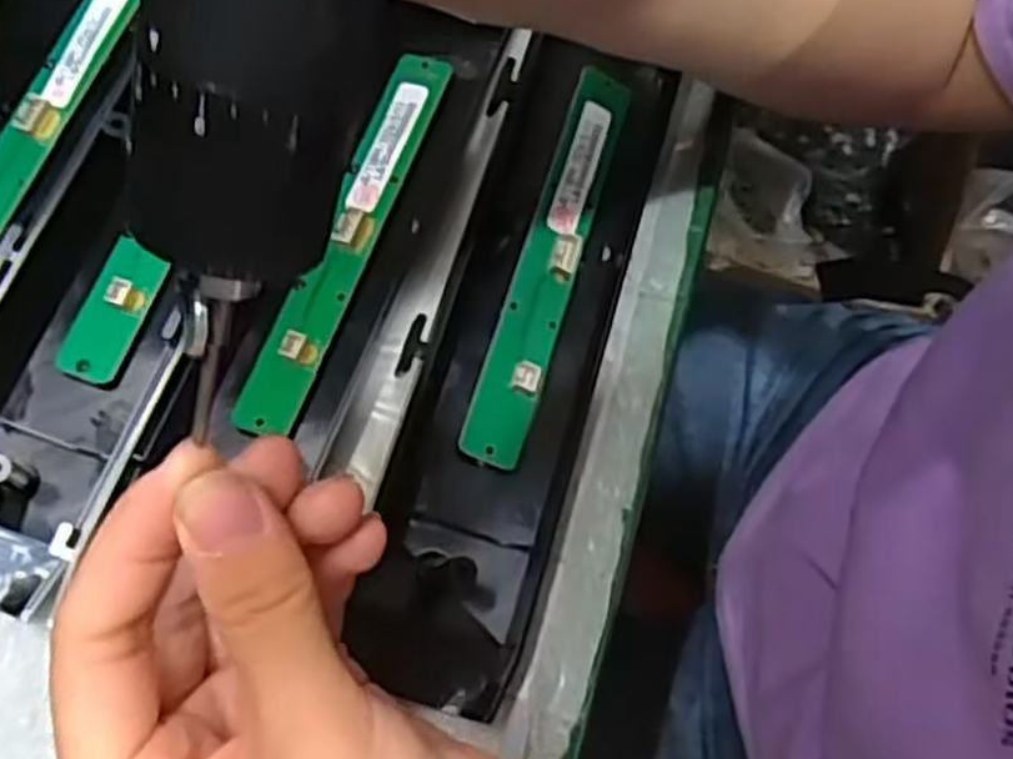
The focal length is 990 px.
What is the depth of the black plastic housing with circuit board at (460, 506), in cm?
30.0
